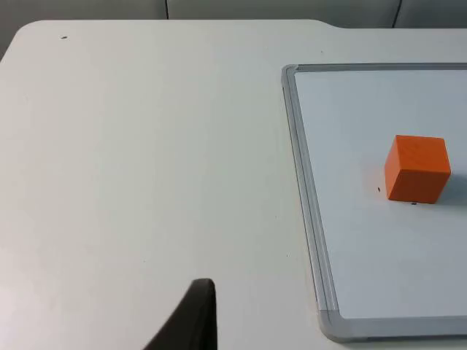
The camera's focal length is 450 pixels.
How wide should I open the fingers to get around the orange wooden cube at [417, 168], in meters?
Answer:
About 0.066 meters across.
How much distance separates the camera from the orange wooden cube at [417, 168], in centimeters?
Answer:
43.5 centimeters.
